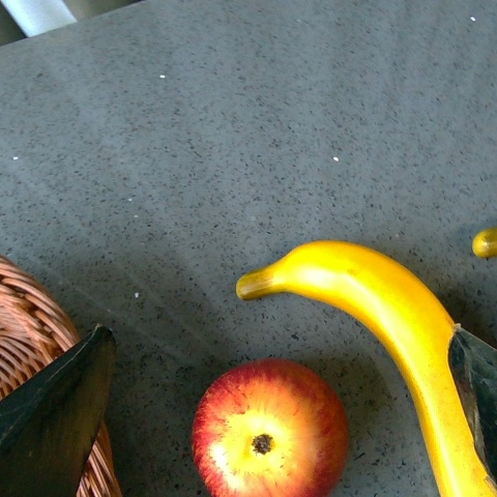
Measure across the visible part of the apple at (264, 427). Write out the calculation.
Physical size ≈ 7.1 cm
Edge pixels: (193, 427), (348, 427)
Size in the image = 348 - 193 = 155 px
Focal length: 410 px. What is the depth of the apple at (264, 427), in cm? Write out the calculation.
Depth = focal length · physical size / size in the image = 410 · 7.1 / 155 = 18.8 cm
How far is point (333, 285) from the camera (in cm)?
22.9
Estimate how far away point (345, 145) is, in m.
0.304
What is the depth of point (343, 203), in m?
0.284
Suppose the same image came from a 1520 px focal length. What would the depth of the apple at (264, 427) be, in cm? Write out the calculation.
Depth = focal length · physical size / size in the image = 1520 · 7.1 / 155 = 69.6 cm
